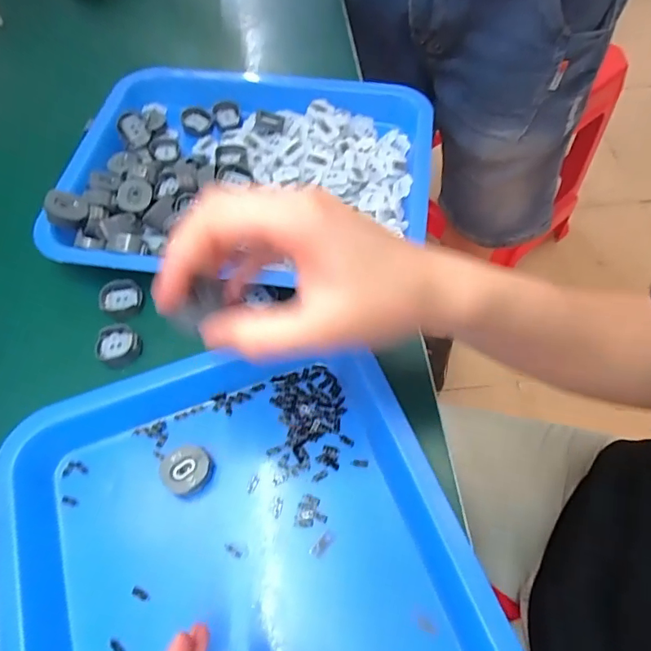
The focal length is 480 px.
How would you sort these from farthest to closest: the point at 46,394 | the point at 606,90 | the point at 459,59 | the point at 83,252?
the point at 606,90
the point at 46,394
the point at 459,59
the point at 83,252

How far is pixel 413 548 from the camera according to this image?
0.266m

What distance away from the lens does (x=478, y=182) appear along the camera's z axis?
2.178 feet

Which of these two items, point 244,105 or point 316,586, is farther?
point 244,105

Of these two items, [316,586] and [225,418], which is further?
[225,418]

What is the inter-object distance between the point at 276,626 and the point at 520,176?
1.941ft

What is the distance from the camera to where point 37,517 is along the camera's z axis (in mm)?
276

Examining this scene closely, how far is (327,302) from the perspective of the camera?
0.659 ft

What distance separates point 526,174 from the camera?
0.630 m

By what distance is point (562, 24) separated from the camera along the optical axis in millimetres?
474

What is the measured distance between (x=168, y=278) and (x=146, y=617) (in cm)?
18.2

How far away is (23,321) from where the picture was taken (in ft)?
1.998

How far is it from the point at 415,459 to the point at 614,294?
150mm

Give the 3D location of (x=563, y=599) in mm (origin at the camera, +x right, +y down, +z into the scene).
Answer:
(188, 216, 380)

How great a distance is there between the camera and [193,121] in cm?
43.4

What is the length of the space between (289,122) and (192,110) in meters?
0.095

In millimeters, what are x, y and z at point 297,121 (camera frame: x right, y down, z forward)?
(-24, -176, 416)

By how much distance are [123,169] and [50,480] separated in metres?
0.249

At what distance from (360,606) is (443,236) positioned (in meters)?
0.956

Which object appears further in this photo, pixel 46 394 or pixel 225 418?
pixel 46 394

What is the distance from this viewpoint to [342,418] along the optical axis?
0.302 meters

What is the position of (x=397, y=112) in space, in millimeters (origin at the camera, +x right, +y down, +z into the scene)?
(64, -188, 426)

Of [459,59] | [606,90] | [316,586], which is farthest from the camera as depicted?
[606,90]
